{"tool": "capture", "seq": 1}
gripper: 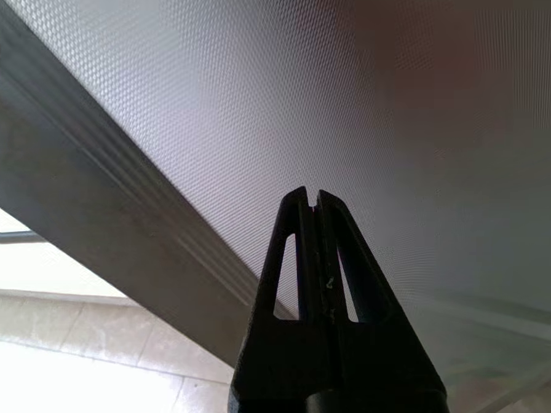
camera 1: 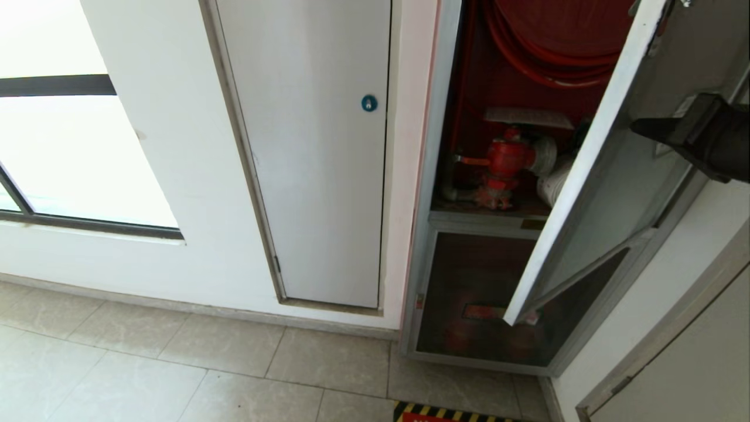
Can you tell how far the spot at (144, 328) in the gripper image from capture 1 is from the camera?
1.90 m
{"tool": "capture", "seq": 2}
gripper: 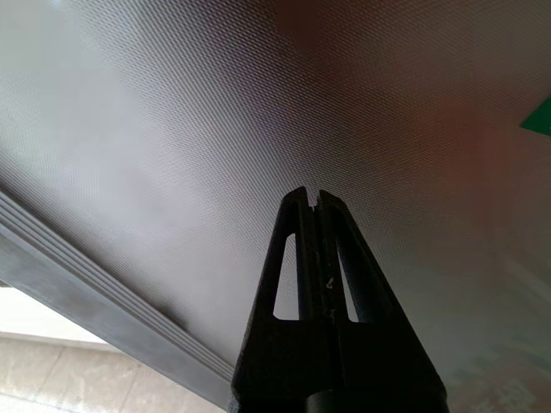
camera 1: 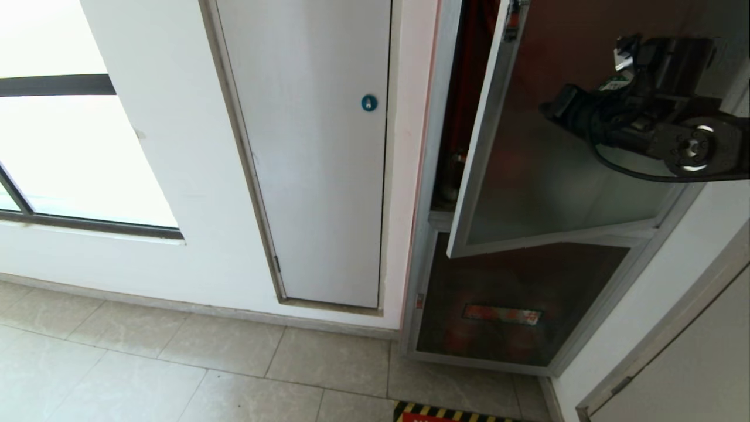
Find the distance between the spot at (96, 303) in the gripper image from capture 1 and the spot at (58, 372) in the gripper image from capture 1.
0.37 m
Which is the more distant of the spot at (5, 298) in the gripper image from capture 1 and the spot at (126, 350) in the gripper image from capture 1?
the spot at (5, 298) in the gripper image from capture 1
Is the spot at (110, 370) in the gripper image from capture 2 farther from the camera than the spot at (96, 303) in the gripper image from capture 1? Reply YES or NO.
NO
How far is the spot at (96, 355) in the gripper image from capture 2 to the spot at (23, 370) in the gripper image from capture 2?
0.50 m
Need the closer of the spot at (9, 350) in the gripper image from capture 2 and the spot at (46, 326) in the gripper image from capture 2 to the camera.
the spot at (46, 326) in the gripper image from capture 2
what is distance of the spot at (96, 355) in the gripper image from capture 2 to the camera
1.90 m
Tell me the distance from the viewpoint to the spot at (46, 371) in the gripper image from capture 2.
1.98 m
